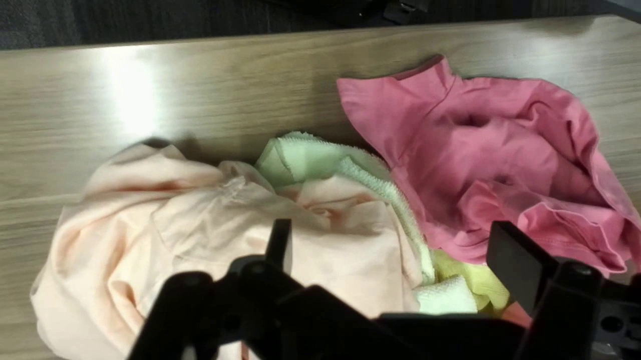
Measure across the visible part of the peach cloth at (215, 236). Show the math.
True span ≈ 24.9 cm
Opposite edges: (43, 265), (392, 208)
Apparent span = sqrt((392 - 43)^2 + (265 - 208)^2) = 354 px
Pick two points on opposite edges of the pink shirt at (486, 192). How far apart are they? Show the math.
True span ≈ 15.2 cm
Opposite edges: (480, 263), (498, 78)
Apparent span = sqrt((498 - 480)^2 + (263 - 78)^2) = 186 px
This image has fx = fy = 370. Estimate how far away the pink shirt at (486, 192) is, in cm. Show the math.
Distance from the camera = focal length * true span / apparent span = 370 * 15.2 / 186 = 30.2 cm
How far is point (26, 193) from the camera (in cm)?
28.7
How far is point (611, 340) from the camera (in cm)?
11.1
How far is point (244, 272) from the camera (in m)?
0.112
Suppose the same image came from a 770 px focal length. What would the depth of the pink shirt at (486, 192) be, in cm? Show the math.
Distance from the camera = focal length * true span / apparent span = 770 * 15.2 / 186 = 62.9 cm
